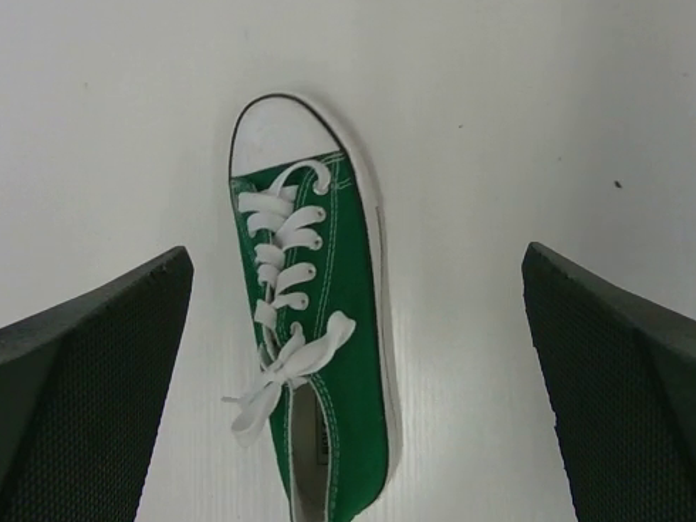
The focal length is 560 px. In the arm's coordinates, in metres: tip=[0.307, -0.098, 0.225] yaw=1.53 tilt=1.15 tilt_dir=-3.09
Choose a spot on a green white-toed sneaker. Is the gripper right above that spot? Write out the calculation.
Green white-toed sneaker: pixel (304, 199)
Spot straight below the gripper: (424, 301)
Error right in the picture: about -0.066 m
Error up in the picture: about 0.058 m
Picture right, in the arm's axes = (cos(yaw), sin(yaw)) = (cos(1.53), sin(1.53)) = (0.041, 0.999)
Picture up, in the arm's axes = (-sin(yaw), cos(yaw)) = (-0.999, 0.041)
Move = error right * picture right + error up * picture up = -0.066 * (0.041, 0.999) + 0.058 * (-0.999, 0.041) = (-0.061, -0.064) m
Target = tip + move = (0.307, -0.098) + (-0.061, -0.064) = (0.246, -0.162) m
Length of the move = sqrt((-0.061)^2 + (-0.064)^2) = 0.088 m
Lined up (within 0.02 m)? 0.088 >= 0.02, so no
